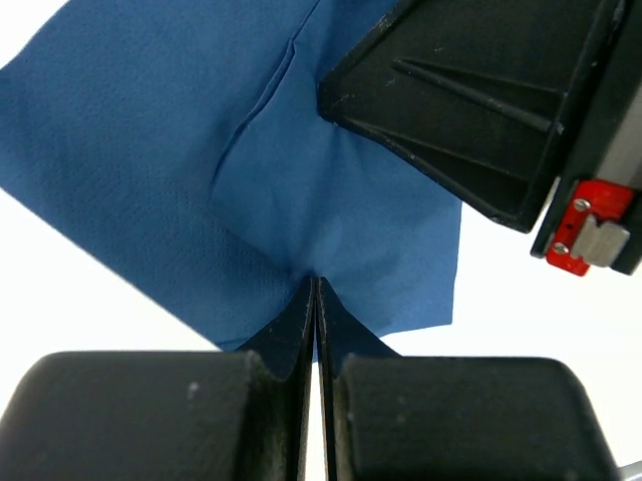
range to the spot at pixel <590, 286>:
8.4 in
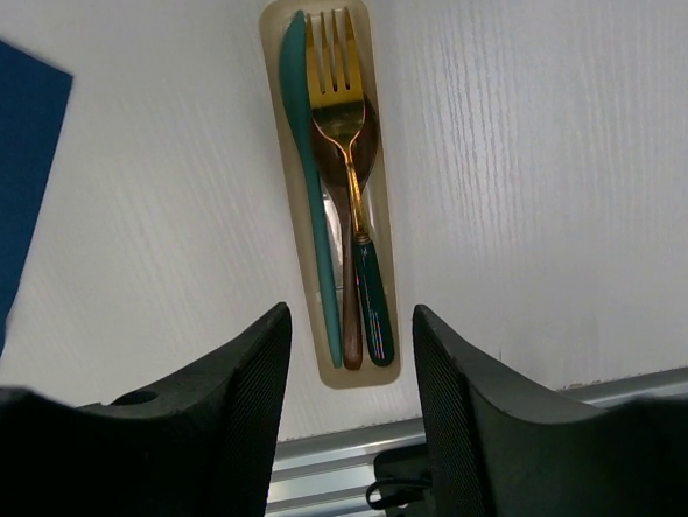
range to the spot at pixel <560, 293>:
10.8 in
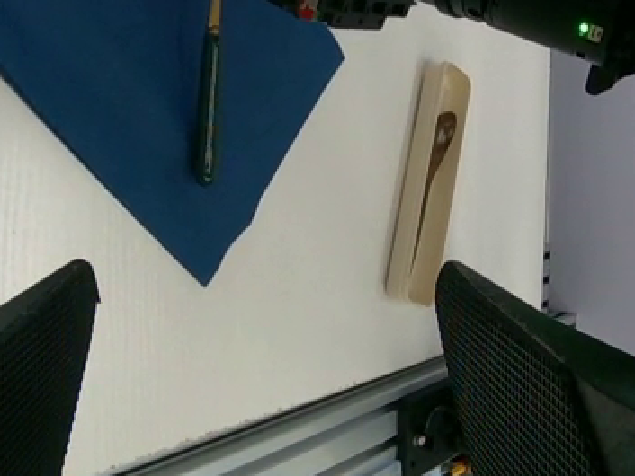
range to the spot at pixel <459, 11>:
11.4 in
